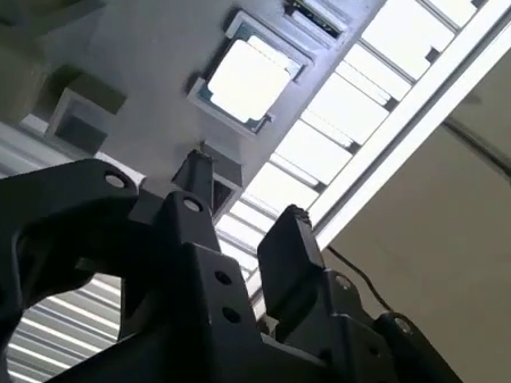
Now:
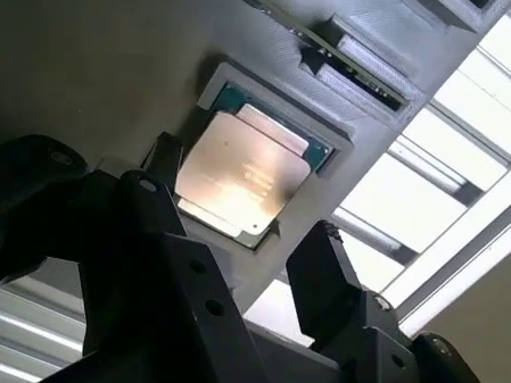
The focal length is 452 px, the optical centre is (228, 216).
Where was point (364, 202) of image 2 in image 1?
[324, 107]
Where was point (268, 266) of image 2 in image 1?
[264, 148]
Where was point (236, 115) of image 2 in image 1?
[247, 42]
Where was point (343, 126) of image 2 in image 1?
[309, 53]
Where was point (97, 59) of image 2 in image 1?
[167, 9]
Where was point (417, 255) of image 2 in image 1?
[359, 146]
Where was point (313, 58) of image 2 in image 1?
[290, 9]
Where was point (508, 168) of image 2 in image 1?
[411, 85]
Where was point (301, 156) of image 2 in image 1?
[284, 68]
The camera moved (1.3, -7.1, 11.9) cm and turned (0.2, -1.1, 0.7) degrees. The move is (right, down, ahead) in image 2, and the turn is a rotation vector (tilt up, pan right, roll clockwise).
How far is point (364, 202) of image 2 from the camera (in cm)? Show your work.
In image 1: (324, 107)
Lens distortion: small
Corrected for the turn = (324, 107) rotated by (-0.2, 1.1, -0.7) degrees = (332, 107)
Shift in y = 107 - 202 = -95 px
Pixels from centre = 107 - 216 = -109 px
Depth = (focal length × move down - pixels from centre × move ahead) / shift = (452 × (-7.1) - (-109) × 11.9) / (-95) = (-3209.2 - (-1297.1)) / (-95) = -1912.1 / (-95) = 20.1 cm
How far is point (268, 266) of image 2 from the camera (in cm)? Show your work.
In image 1: (264, 148)
Lens distortion: small
Corrected for the turn = (264, 148) rotated by (-0.2, 1.1, -0.7) degrees = (272, 149)
Shift in y = 149 - 266 = -117 px
Pixels from centre = 149 - 216 = -67 px
Depth = (focal length × move down - pixels from centre × move ahead) / shift = (452 × (-7.1) - (-67) × 11.9) / (-117) = (-3209.2 - (-797.3)) / (-117) = -2411.9 / (-117) = 20.6 cm
